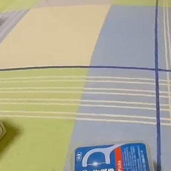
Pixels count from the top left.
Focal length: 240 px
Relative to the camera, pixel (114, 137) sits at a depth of 0.20 meters.
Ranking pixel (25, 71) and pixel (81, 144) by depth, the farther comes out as pixel (25, 71).
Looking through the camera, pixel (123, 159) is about 0.13 meters away.
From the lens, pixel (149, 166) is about 0.13 meters away.
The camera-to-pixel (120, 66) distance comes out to 0.27 meters.
